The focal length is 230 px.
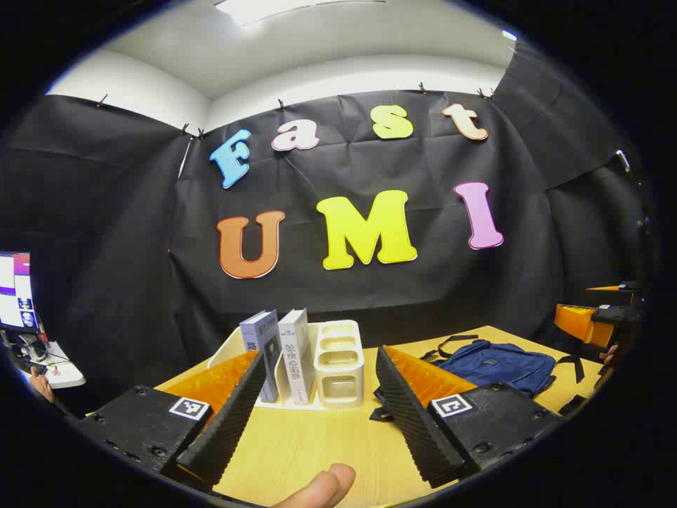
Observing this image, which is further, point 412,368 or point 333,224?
point 333,224

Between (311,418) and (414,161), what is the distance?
983 mm

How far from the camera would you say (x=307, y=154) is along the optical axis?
85.2 cm

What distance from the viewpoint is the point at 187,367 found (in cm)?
72.4

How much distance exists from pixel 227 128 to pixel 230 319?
44.38 inches

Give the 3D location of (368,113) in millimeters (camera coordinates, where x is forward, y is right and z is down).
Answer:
(844, 152, -738)

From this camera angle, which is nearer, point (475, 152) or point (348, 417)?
point (348, 417)

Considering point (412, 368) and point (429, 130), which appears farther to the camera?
point (429, 130)

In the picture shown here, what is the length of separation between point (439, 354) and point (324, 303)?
435mm

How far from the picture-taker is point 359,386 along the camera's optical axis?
1.172 feet

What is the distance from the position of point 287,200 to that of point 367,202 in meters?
0.311

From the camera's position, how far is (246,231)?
2.722ft

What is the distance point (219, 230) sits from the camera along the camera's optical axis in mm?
835

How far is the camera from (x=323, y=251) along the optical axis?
796 millimetres

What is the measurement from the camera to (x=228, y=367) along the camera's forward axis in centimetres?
10.5

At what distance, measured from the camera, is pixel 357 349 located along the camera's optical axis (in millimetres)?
421

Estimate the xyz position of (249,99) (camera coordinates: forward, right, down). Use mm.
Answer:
(1170, -628, -1298)
